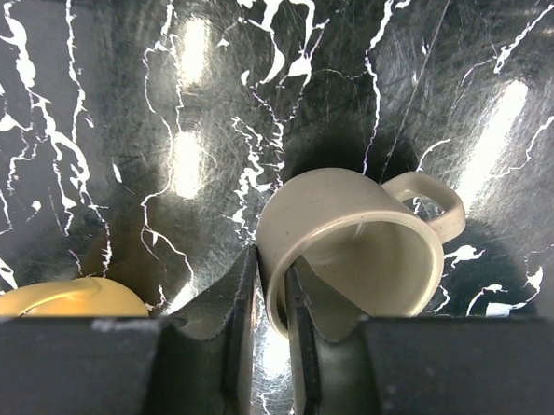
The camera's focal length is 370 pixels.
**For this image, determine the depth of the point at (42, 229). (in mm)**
216 millimeters

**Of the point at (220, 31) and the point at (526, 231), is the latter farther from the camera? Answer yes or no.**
Yes

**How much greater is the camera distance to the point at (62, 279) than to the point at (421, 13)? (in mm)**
96 millimeters

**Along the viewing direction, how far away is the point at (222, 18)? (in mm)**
148 millimeters

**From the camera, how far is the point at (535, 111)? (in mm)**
151 millimeters

